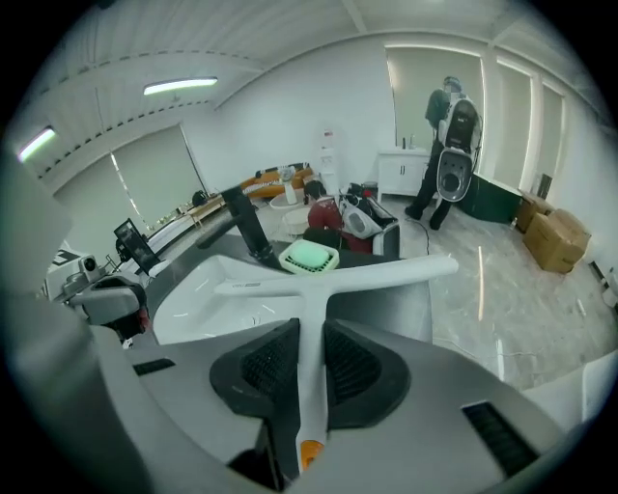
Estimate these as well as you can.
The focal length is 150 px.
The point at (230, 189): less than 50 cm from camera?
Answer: yes
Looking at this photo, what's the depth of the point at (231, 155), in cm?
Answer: Maybe 344.9 cm.
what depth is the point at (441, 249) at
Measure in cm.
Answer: Maybe 122.4 cm.
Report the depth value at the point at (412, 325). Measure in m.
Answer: Estimated at 0.183 m.
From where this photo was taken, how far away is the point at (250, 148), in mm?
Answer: I'd estimate 3089 mm.
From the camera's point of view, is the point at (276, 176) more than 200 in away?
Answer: no
